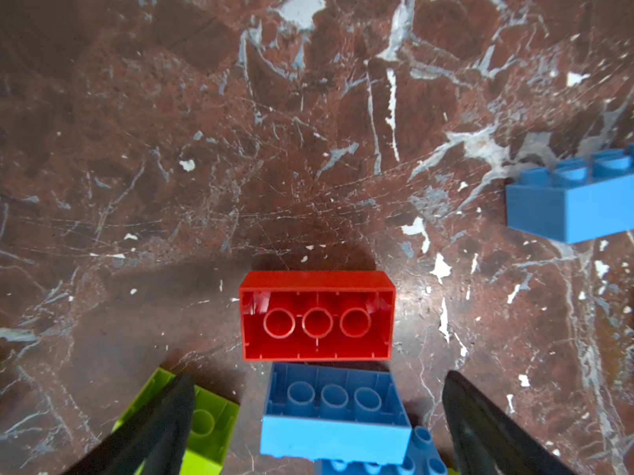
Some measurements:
Operator: After trading the spots of the blue lego near x=582, y=202 and the red lego near x=320, y=315, which way would the red lego near x=320, y=315 have moved in the picture, right or left?
Robot: Right.
Operator: Sharing only one half of the picture, left or right, which half would mostly show the blue lego near x=582, y=202?
Robot: Right.
